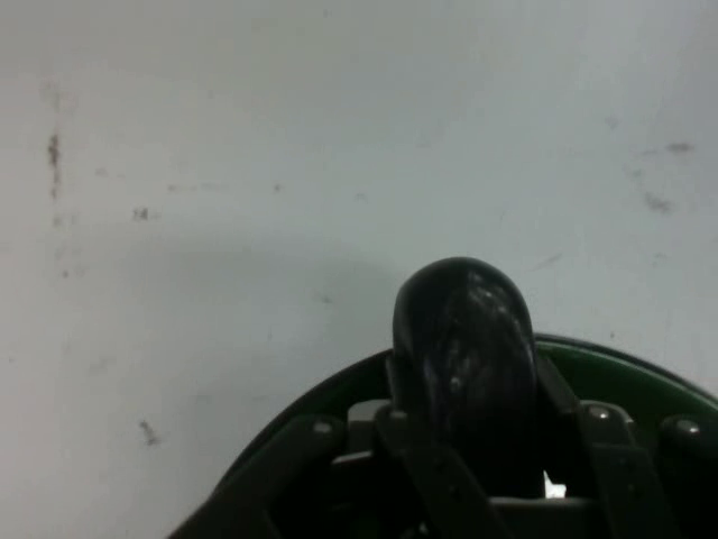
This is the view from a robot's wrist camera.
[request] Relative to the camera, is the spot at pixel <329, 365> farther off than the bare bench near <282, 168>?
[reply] No.
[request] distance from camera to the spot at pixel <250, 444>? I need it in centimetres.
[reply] The depth is 24.2 centimetres.
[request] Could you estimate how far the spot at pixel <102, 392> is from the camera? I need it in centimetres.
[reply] 26.2 centimetres, roughly.
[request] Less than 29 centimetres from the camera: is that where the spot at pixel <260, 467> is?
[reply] Yes.
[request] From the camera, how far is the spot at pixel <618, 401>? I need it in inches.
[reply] Depth: 9.4 inches.
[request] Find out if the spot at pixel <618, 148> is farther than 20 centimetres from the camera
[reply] Yes.
